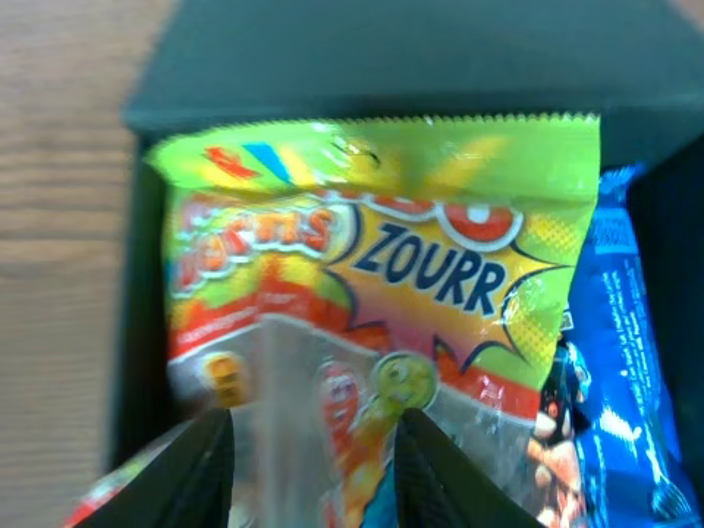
Query: What's the distance to the point at column 585, row 429 from the camera position, in millimetres?
Result: ~160mm
Query: Report the depth value at the point at column 691, row 266. In millimetres, please.
Result: ~176mm
Query: Quick one: depth of the point at column 339, row 65, in millimetres?
Result: ~160mm
